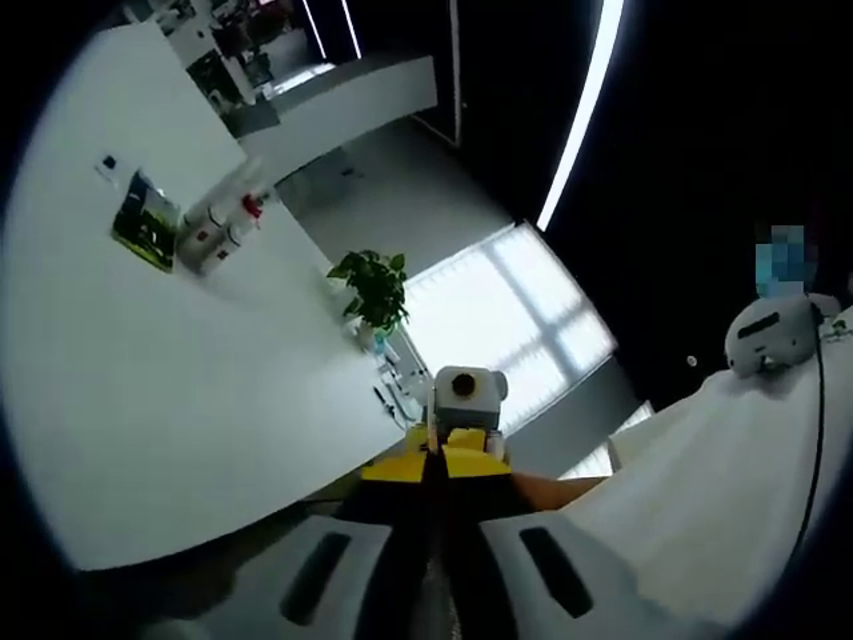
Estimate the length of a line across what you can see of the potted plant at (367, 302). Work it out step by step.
Physical size ≈ 45.7 cm
Edge pixels: (366, 251), (369, 347)
Apparent size = √((369 - 366)² + (347 - 251)²) = 96 px
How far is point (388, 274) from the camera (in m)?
1.200
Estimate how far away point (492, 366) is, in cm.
252.3
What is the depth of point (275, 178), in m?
2.348
